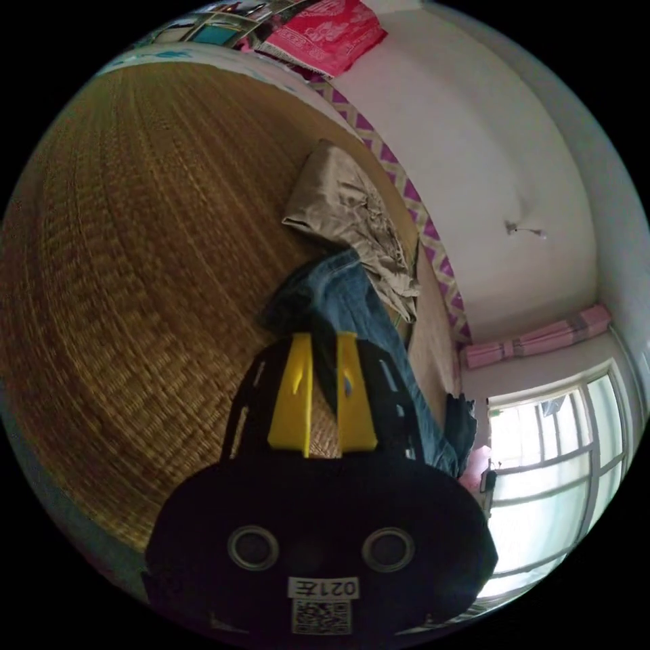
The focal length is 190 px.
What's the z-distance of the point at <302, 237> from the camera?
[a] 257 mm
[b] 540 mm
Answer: a
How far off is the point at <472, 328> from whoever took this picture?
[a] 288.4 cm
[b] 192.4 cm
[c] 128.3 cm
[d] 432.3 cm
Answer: b
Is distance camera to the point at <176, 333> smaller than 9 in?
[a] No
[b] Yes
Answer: b
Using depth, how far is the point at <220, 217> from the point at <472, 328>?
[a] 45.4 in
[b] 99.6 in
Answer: b
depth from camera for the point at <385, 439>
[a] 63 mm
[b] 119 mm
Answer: a
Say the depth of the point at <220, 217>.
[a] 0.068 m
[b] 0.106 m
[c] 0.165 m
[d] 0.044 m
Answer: c
